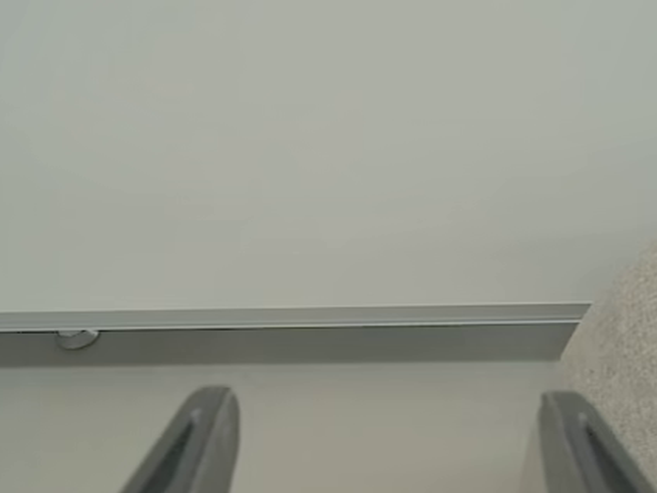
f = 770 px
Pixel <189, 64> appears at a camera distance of 51 centimetres.
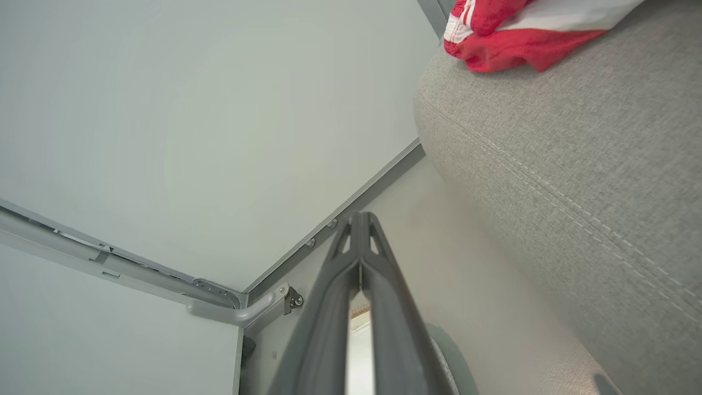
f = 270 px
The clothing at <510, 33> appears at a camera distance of 19 centimetres.
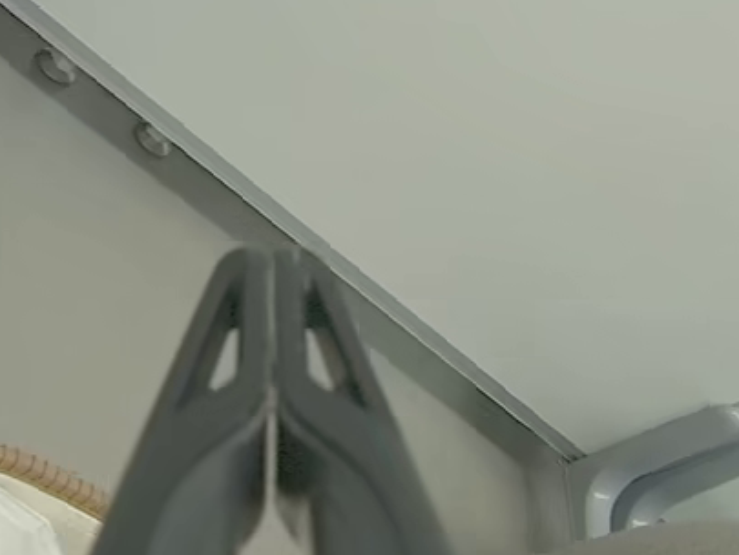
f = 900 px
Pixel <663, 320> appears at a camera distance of 82 centimetres.
